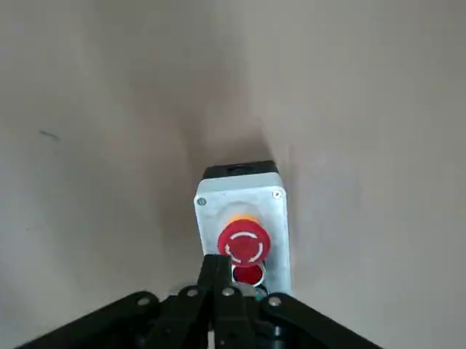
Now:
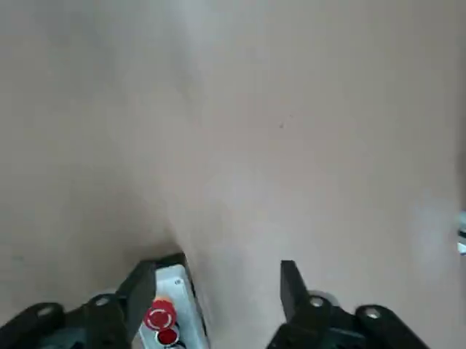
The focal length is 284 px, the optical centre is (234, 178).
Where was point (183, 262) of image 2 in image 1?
[277, 172]
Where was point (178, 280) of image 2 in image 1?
[278, 192]
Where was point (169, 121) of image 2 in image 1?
out of view
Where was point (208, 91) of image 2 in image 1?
out of view
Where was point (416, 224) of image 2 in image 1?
out of view
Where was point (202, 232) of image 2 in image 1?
[309, 133]
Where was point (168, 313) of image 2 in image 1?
[260, 240]
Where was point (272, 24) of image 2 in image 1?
out of view
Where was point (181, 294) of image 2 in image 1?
[279, 215]
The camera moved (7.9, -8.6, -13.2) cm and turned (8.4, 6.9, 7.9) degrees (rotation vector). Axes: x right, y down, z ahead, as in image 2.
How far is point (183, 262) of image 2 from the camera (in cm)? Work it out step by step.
Same point in image 1: (277, 172)
Lens distortion: small
With the camera's turn undone = (277, 172) rotated by (-8.4, -6.9, -7.9) degrees = (244, 210)
Disparity in x = 244 - 183 = 61 px
Pixels from centre = 244 - 234 = 10 px
Depth = (focal length * move right - pixels from centre * move ahead) / disparity = (284 * 7.9 - 10 * (-13.2)) / 61 = (2243.6 - (-132)) / 61 = 2375.6 / 61 = 38.9 cm
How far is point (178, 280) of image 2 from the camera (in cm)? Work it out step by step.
Same point in image 1: (278, 192)
Lens distortion: small
With the camera's turn undone = (278, 192) rotated by (-8.4, -6.9, -7.9) degrees = (248, 230)
Disparity in x = 248 - 178 = 70 px
Pixels from centre = 248 - 234 = 14 px
Depth = (focal length * move right - pixels from centre * move ahead) / disparity = (284 * 7.9 - 14 * (-13.2)) / 70 = (2243.6 - (-184.8)) / 70 = 2428.4 / 70 = 34.7 cm
